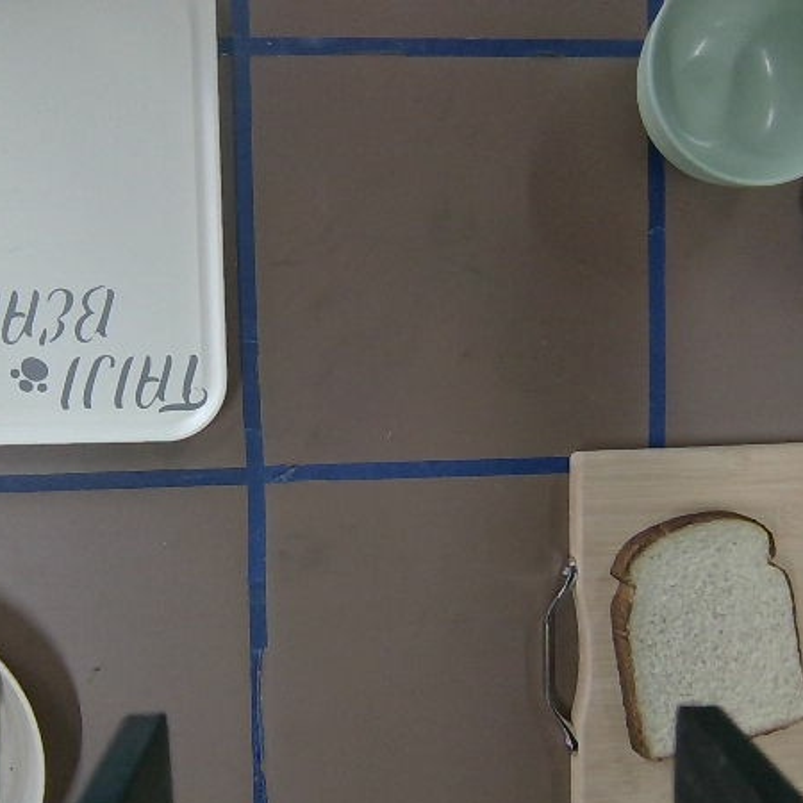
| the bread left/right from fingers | Right 19.7 cm |
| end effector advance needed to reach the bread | 31.9 cm |
